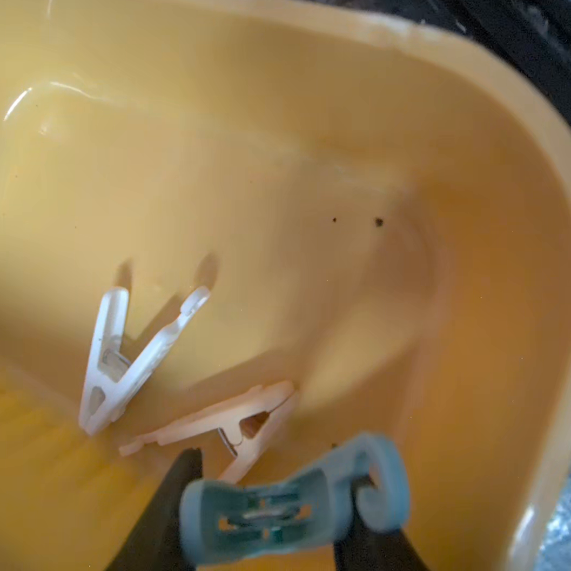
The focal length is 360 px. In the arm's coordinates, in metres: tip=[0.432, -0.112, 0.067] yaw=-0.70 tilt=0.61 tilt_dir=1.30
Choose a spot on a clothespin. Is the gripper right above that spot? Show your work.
Clothespin: at (249, 416)
Spot straight below the gripper: (263, 463)
Error right in the image: about -0.018 m
Error up in the image: about -0.005 m, after correcting for the viewing angle (in raw pixels, the point is above the landing spot)
Image right, in the arm's axes = (cos(yaw), sin(yaw)) = (cos(-0.70), sin(-0.70)) = (0.765, -0.644)
Image up, in the arm's axes = (-sin(yaw), cos(yaw)) = (0.644, 0.765)
Move = error right * image right + error up * image up = -0.018 * (0.765, -0.644) + (-0.005) * (0.644, 0.765) = (-0.017, 0.008) m
Goal = tip + move = (0.432, -0.112) + (-0.017, 0.008) = (0.415, -0.104) m
Length of the move = sqrt((-0.017)^2 + 0.008^2) = 0.019 m
Lined up (within 0.02 m)? 0.019 < 0.02, so yes
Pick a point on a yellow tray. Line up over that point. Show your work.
Yellow tray: at (65, 128)
Spot straight below the gripper: (263, 463)
Error right in the image: about -0.109 m
Error up in the image: about 0.112 m
Image right, in the arm's axes = (cos(yaw), sin(yaw)) = (cos(-0.70), sin(-0.70)) = (0.765, -0.644)
Image up, in the arm's axes = (-sin(yaw), cos(yaw)) = (0.644, 0.765)
Move = error right * image right + error up * image up = -0.109 * (0.765, -0.644) + 0.112 * (0.644, 0.765) = (-0.011, 0.156) m
Goal = tip + move = (0.432, -0.112) + (-0.011, 0.156) = (0.421, 0.044) m
Length of the move = sqrt((-0.011)^2 + 0.156^2) = 0.156 m
Lined up already (within 0.02 m)? 0.156 >= 0.02, so no
